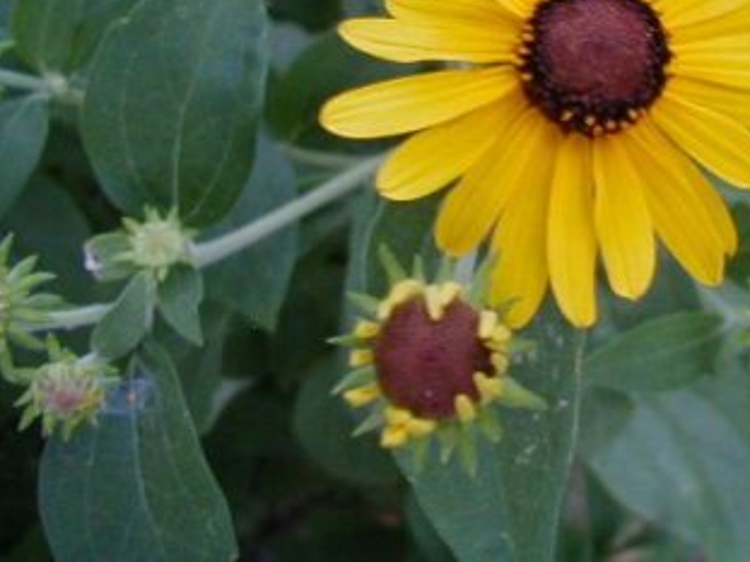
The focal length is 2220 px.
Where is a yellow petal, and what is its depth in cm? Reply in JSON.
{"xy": [524, 244], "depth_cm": 29.9}
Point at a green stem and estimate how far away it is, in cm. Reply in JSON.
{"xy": [283, 213], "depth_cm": 31.1}
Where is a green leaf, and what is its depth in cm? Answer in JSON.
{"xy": [182, 90], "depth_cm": 31.8}
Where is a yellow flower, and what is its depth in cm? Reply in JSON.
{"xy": [601, 71], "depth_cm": 29.1}
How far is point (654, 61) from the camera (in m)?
0.29
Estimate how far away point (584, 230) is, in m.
0.30
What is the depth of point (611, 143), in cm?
29.9
